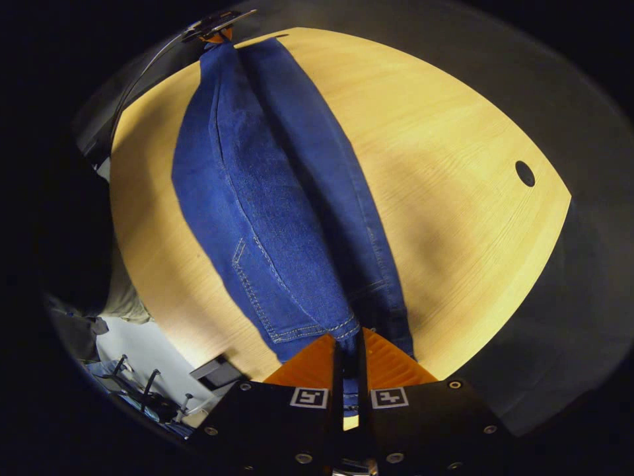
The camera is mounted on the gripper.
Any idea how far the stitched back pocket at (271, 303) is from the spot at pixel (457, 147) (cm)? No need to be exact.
32

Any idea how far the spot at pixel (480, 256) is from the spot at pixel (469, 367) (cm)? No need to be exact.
19

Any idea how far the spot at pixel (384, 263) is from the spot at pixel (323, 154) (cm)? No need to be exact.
15

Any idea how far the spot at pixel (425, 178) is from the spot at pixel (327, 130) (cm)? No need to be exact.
13

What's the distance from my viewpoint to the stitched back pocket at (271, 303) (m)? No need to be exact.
0.19

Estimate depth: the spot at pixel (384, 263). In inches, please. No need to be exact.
8

